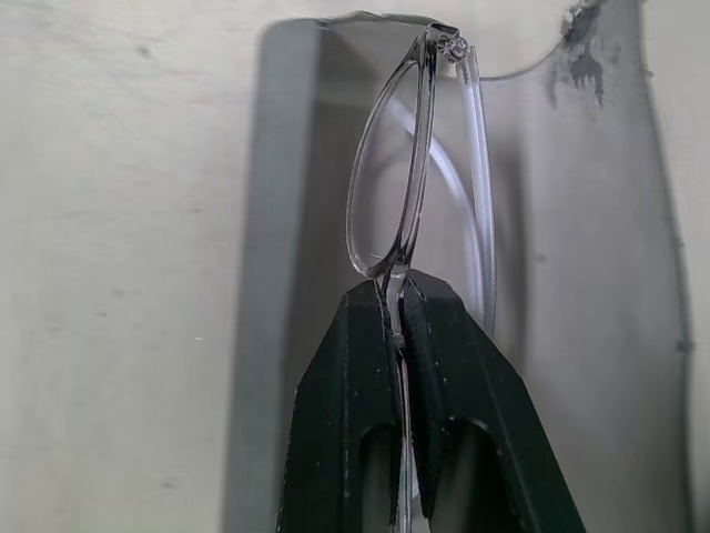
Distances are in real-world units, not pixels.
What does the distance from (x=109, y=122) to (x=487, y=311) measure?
4.99 inches

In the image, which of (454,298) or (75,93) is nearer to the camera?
(454,298)

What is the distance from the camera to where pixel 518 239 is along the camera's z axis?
0.380ft

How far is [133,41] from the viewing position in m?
0.142

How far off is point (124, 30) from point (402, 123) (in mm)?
101

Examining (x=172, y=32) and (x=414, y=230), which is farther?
(x=172, y=32)

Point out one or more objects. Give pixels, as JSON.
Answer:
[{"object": "clear-framed glasses", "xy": [404, 178]}]

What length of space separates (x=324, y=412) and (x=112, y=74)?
13.5cm

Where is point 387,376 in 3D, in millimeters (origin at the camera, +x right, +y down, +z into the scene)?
(6, 16, 65)

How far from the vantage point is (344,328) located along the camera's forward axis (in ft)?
0.244

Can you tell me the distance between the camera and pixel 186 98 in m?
0.133

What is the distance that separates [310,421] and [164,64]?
0.126 metres

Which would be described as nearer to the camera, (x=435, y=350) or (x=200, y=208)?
(x=435, y=350)

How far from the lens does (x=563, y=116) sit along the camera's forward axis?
121 millimetres

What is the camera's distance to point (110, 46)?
143 mm

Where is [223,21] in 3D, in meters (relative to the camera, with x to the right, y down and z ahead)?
(-0.039, -0.076, 0.135)

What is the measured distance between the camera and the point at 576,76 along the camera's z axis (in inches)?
4.79

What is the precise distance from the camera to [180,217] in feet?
0.404
